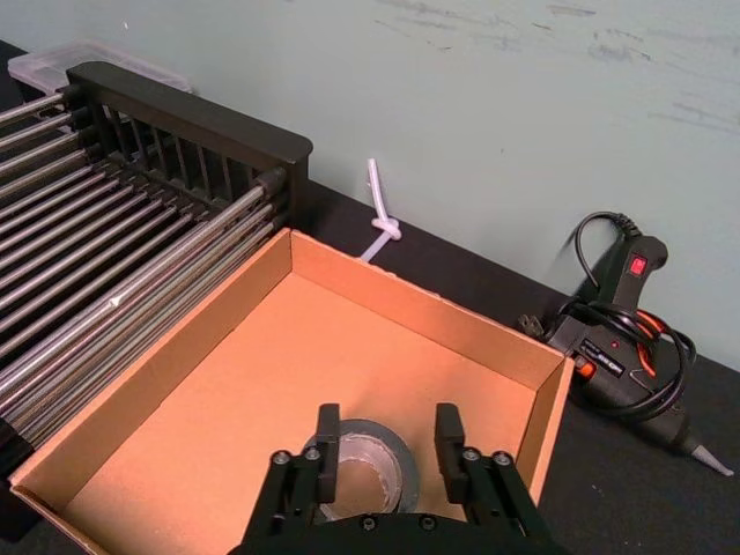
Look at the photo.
The camera is separated from the surface at <624, 213> by 29.3 cm.
The camera is separated from the surface at <598, 208> by 30.0 cm.
The camera is separated from the surface at <146, 137> by 35.3 cm.
The camera is separated from the surface at <402, 90> by 31.9 cm.
The camera is separated from the surface at <618, 243> by 30.0 cm.
